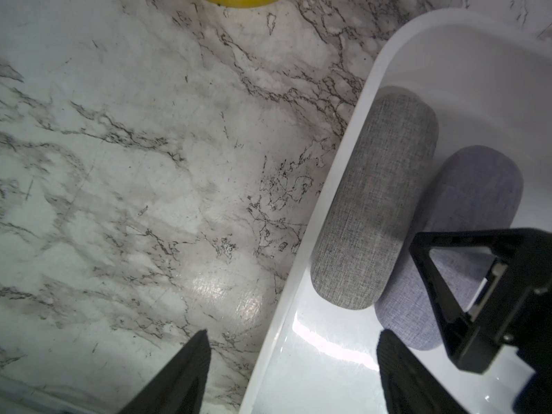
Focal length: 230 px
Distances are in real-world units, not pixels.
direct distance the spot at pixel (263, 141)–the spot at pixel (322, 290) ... 0.125 meters.
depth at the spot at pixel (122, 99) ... 0.200 meters.
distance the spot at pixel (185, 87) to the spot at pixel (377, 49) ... 0.166 meters.
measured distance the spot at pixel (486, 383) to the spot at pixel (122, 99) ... 0.408 meters.
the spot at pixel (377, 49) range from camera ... 0.196 meters.
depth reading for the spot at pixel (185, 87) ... 0.199 meters.
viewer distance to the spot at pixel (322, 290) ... 0.178 meters.
